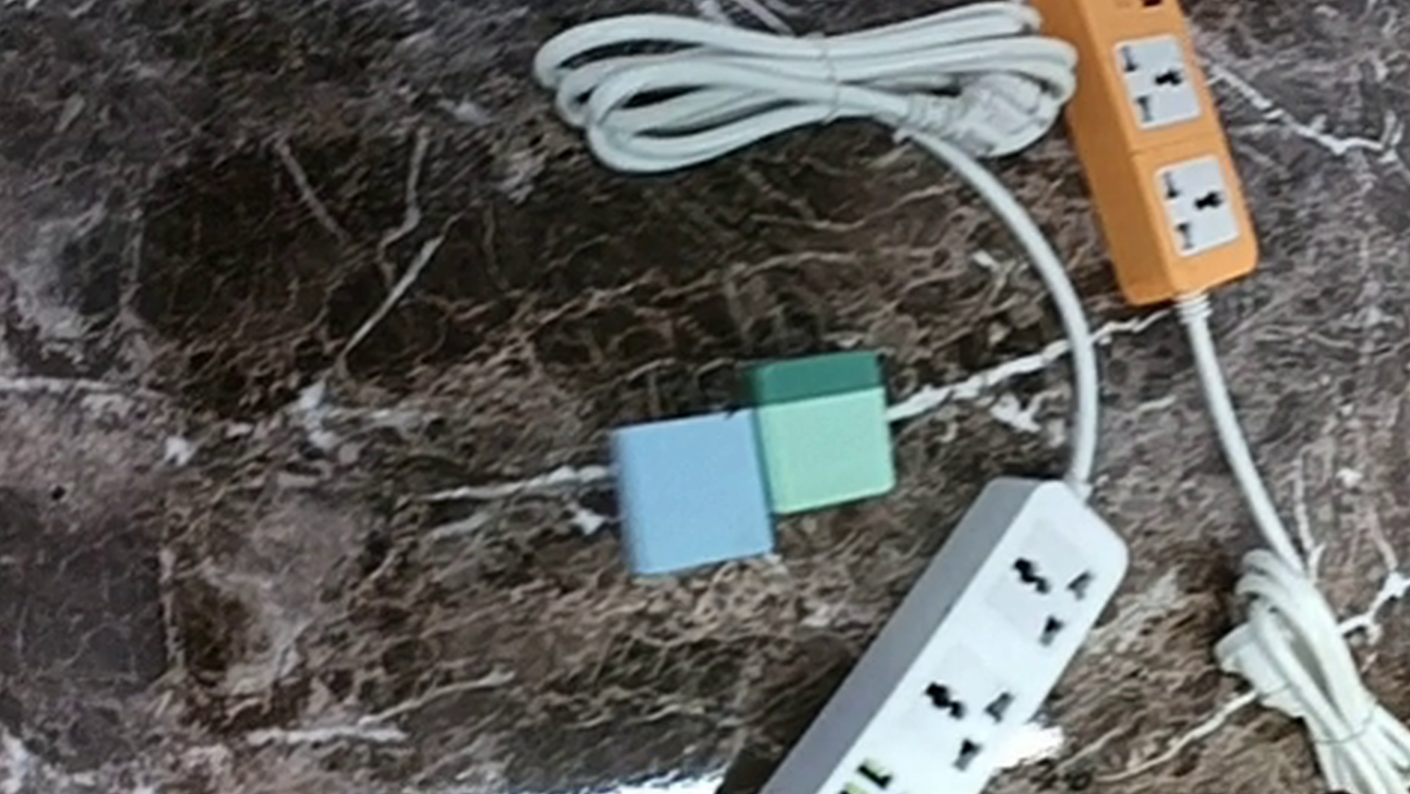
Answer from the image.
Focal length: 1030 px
Reading the scene right to left like a line of text, which comes first, the blue cube @ (688, 476) or the orange power strip? -> the orange power strip
Turning the image 90 degrees clockwise, in which half would the orange power strip land, top or bottom? -> bottom
